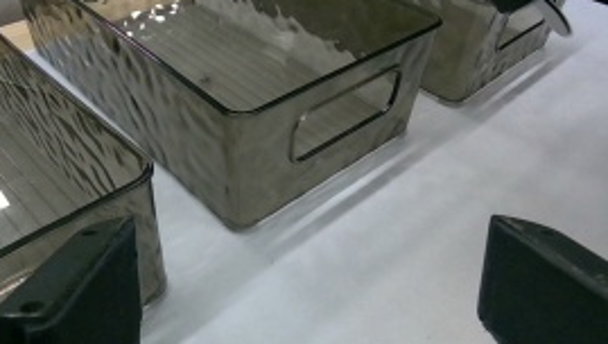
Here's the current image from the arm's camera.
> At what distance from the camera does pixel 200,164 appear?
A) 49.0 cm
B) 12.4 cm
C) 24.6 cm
C) 24.6 cm
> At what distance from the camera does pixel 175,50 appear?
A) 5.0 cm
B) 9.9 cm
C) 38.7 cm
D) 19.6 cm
C) 38.7 cm
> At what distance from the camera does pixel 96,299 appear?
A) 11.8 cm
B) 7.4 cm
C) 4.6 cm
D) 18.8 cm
B) 7.4 cm
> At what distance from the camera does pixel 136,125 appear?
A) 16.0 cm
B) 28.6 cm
B) 28.6 cm
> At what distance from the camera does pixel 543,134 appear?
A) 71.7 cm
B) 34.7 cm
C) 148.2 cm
B) 34.7 cm
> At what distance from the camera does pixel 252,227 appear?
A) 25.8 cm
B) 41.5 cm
A) 25.8 cm
